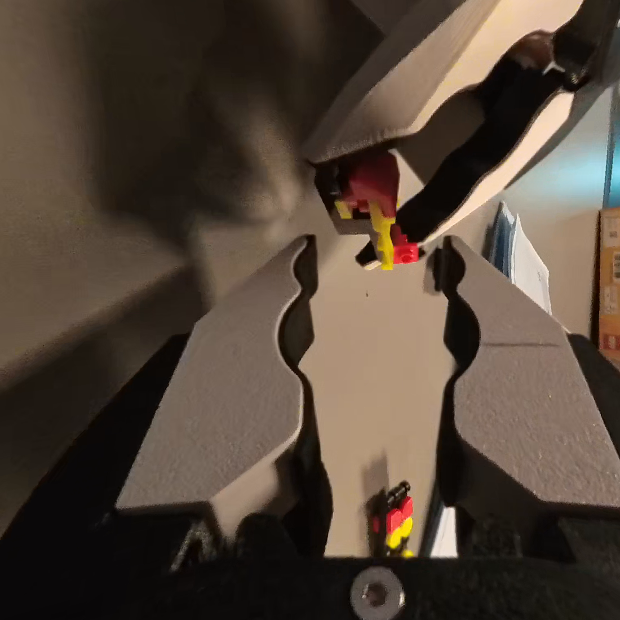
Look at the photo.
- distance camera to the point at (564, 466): 0.06 meters.
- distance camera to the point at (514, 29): 0.10 meters.
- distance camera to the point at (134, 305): 0.13 meters.
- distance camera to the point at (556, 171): 0.34 meters.
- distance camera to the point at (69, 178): 0.12 meters.
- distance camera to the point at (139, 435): 0.08 meters.
